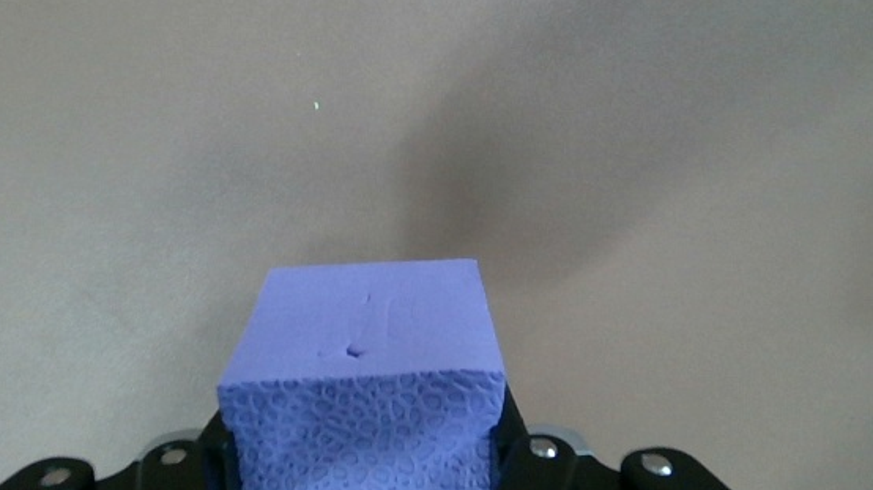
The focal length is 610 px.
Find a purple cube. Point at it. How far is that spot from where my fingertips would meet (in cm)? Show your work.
Where the fingertips would meet: pixel (373, 391), depth ≈ 16.4 cm
Purple cube: pixel (363, 386), depth ≈ 11.7 cm
Forward = object depth - fingertip depth = 11.7 - 16.4 = -4.7 cm
Right of the fingertips ≈ 0.1 cm
Down from the fingertips ≈ -1.8 cm
Straight-line distance = sqrt(forward^2 + right^2 + down^2) = sqrt((-4.7)^2 + 0.1^2 + (-1.8)^2) = 5.0 cm
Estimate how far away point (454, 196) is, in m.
0.241
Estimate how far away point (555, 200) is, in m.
0.240
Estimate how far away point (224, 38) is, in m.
0.231
